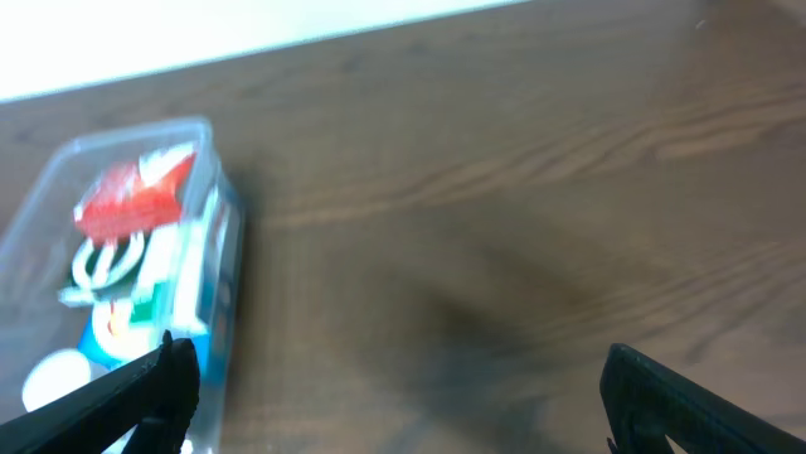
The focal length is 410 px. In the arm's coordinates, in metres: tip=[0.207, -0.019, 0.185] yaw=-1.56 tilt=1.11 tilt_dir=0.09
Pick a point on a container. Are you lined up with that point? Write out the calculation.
Container: pixel (96, 291)
Going straight down, the gripper lands: below the picture
Offset right in the picture ~ -0.253 m
Offset up in the picture ~ 0.117 m
Picture right, in the arm's axes = (cos(yaw), sin(yaw)) = (cos(-1.56), sin(-1.56)) = (0.011, -1.000)
Picture up, in the arm's axes = (-sin(yaw), cos(yaw)) = (1.000, 0.011)
Move = offset right * picture right + offset up * picture up = -0.253 * (0.011, -1.000) + 0.117 * (1.000, 0.011) = (0.114, 0.254) m
Target = tip + move = (0.207, -0.019) + (0.114, 0.254) = (0.321, 0.235) m
Length of the move = sqrt(0.114**2 + 0.254**2) = 0.278 m
Lined up (within 0.02 m)? 0.278 >= 0.02, so no
